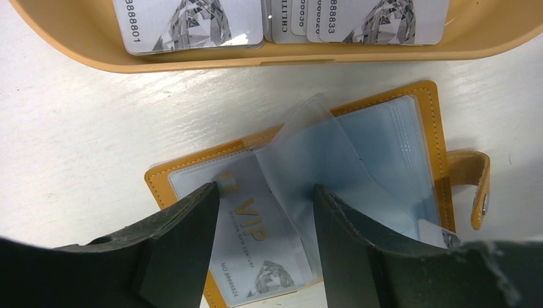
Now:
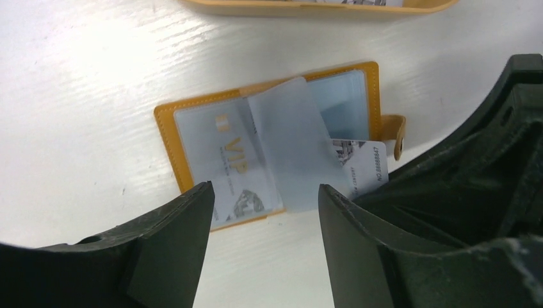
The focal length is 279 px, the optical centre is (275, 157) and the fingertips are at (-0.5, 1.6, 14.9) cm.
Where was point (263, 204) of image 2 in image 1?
[292, 278]
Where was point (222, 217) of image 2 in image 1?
[242, 293]
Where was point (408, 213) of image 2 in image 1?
out of view
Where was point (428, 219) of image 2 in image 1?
out of view
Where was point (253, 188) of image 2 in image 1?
[278, 260]
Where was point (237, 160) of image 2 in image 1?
[253, 225]
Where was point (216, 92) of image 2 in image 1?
[215, 148]
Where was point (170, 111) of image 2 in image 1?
[164, 175]
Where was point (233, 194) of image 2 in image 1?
[252, 265]
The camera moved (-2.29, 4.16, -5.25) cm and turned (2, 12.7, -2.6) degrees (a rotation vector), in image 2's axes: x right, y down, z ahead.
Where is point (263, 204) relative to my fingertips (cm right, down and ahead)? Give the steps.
Match in image 1: (292, 278)
Lens distortion: small
With the camera's turn undone = (292, 278) rotated by (-2, -12.7, 2.6) degrees = (224, 291)
Disparity in y = 291 - 204 = 87 px
Pixels from centre = 291 - 157 = 134 px
Depth = (focal length * move down - pixels from centre * move ahead) / disparity = (279 * 4.16 - 134 * (-5.25)) / 87 = (1160.64 - (-703.5)) / 87 = 1864.14 / 87 = 21.4 cm
Right of the camera = (x - centre x) * depth / focal length = (263 - 275) * 21.4 / 279 = -0.9 cm
Down from the camera = (y - centre y) * depth / focal length = (204 - 157) * 21.4 / 279 = 3.6 cm
From the fingertips = (right, down, depth) - fingertips = (-0.9, 3.6, 21.4) - (-0.5, 1.6, 14.9) = (-0.4, 2.0, 6.5) cm
Between the fingers? no
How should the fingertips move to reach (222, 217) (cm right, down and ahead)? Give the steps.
Match in image 1: (242, 293)
Lens distortion: small
With the camera's turn undone = (242, 293) rotated by (-2, -12.7, 2.6) degrees = (168, 310)
Disparity in y = 310 - 217 = 93 px
Pixels from centre = 310 - 157 = 153 px
Depth = (focal length * move down - pixels from centre * move ahead) / disparity = (279 * 4.16 - 153 * (-5.25)) / 93 = (1160.64 - (-803.25)) / 93 = 1963.89 / 93 = 21.1 cm
Right of the camera = (x - centre x) * depth / focal length = (222 - 275) * 21.1 / 279 = -4.0 cm
Down from the camera = (y - centre y) * depth / focal length = (217 - 157) * 21.1 / 279 = 4.5 cm
From the fingertips = (right, down, depth) - fingertips = (-4.0, 4.5, 21.1) - (-0.5, 1.6, 14.9) = (-3.5, 2.9, 6.2) cm
Between the fingers? no
